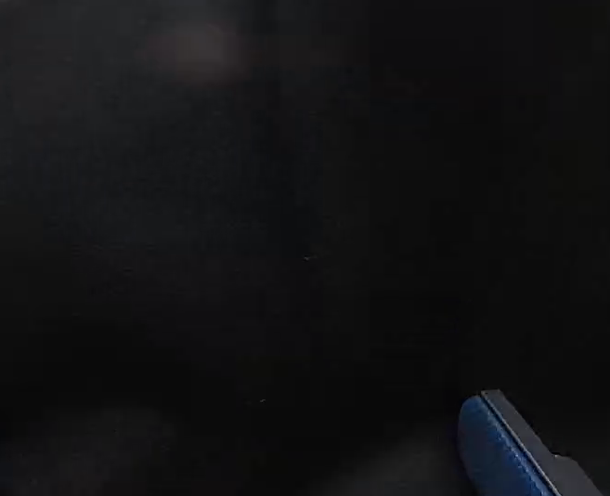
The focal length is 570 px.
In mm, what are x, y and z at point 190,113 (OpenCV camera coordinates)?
(-30, -36, 148)

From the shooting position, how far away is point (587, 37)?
0.169 meters

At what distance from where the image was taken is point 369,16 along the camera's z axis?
0.546 feet

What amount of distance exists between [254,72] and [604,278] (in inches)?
4.25

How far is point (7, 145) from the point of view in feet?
0.466

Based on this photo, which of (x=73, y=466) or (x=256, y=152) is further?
(x=256, y=152)

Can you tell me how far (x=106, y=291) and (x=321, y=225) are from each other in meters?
0.052

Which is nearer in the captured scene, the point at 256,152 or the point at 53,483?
the point at 53,483

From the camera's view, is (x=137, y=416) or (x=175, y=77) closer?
(x=137, y=416)

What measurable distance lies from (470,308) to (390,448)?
36 millimetres

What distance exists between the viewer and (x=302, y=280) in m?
0.129

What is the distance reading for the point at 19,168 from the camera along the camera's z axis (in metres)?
0.139

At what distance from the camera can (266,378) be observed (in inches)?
4.71

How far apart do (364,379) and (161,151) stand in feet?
0.247

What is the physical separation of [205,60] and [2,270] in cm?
8.1

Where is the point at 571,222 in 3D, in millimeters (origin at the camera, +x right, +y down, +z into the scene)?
(69, -6, 137)

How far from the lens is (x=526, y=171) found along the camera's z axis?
0.143 meters

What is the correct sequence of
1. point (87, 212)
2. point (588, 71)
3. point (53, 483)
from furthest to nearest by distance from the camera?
point (588, 71) > point (87, 212) > point (53, 483)

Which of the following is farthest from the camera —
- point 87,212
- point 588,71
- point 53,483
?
point 588,71

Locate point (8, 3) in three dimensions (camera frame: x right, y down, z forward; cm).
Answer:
(-10.4, -8.9, 17.3)

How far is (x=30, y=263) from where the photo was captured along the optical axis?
127mm

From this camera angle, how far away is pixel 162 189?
13.7cm

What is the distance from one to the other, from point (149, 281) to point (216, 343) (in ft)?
0.069
